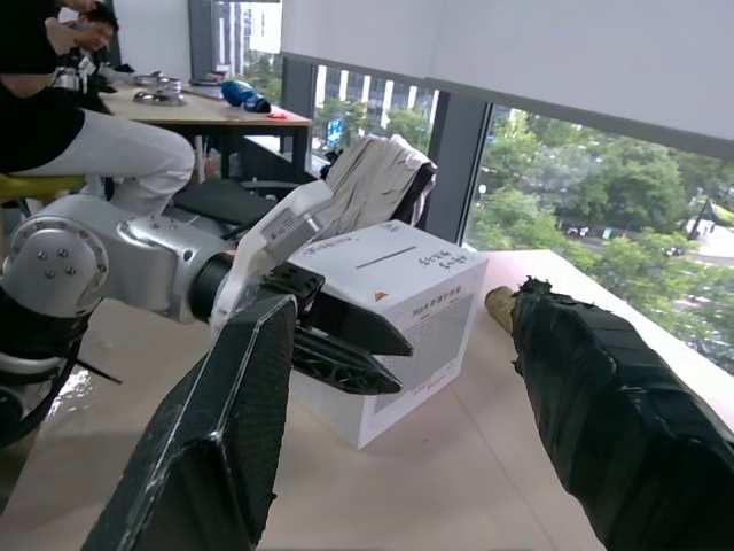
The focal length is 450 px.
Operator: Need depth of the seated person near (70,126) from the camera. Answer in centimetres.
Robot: Close to 104.9cm.
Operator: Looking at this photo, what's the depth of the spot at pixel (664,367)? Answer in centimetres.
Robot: Roughly 6.9cm.
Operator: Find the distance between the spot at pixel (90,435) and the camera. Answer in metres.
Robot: Close to 0.375m.
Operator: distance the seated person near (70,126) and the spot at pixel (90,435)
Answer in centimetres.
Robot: Close to 93.5cm.
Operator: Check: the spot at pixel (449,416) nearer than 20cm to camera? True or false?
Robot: False.
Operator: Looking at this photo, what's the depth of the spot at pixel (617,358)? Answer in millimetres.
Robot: 70mm or so.
